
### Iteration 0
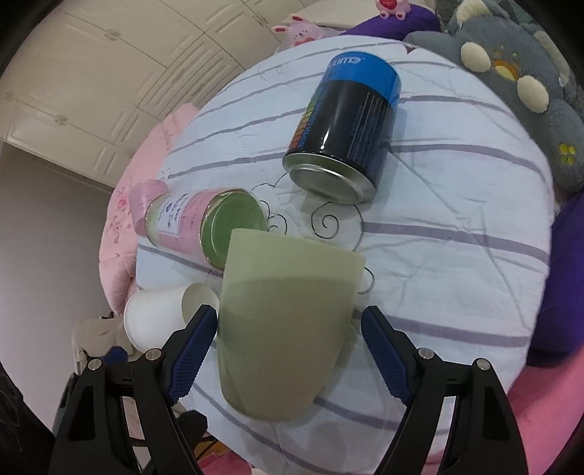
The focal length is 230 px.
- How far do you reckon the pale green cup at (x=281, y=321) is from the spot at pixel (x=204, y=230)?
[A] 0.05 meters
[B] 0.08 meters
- [B]
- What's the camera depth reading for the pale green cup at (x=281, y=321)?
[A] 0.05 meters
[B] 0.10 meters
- [B]
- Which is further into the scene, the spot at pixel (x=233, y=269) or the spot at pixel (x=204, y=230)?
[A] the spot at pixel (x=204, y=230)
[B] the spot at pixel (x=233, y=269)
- [A]
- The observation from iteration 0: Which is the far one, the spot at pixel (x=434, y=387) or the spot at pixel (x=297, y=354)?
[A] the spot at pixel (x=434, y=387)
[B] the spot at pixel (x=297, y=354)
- [B]
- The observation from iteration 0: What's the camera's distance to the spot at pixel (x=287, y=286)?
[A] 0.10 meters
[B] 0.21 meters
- [A]

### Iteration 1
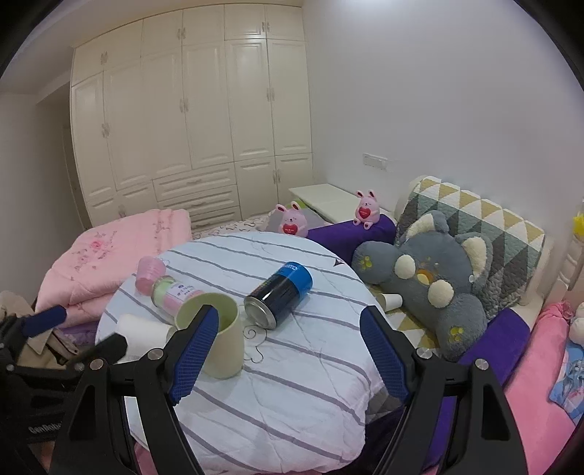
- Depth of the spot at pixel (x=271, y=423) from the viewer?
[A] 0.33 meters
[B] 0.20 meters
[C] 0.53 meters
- [B]
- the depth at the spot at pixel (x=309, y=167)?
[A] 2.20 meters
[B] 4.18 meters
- [A]
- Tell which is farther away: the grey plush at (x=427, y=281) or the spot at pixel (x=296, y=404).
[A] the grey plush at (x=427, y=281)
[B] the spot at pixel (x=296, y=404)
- [A]

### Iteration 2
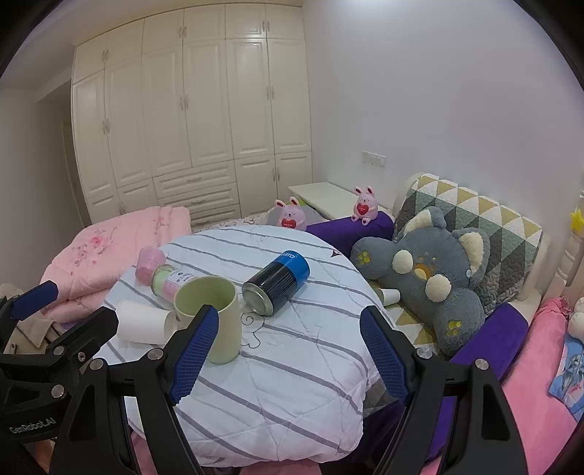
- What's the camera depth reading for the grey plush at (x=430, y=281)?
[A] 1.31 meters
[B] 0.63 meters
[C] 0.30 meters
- [B]
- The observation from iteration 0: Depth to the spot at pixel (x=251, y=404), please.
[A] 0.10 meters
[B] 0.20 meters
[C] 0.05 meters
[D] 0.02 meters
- [A]
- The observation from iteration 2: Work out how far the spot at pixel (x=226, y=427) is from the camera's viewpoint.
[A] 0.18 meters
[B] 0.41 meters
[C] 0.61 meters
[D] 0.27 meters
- [A]
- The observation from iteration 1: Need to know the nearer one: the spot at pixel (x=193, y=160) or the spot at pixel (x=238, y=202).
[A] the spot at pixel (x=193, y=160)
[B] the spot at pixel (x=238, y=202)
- [A]
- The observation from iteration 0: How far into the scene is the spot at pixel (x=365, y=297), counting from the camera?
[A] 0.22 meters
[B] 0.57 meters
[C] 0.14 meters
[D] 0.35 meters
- [C]
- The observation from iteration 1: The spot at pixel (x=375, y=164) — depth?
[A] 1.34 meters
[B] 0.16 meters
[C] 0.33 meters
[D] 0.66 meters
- [A]
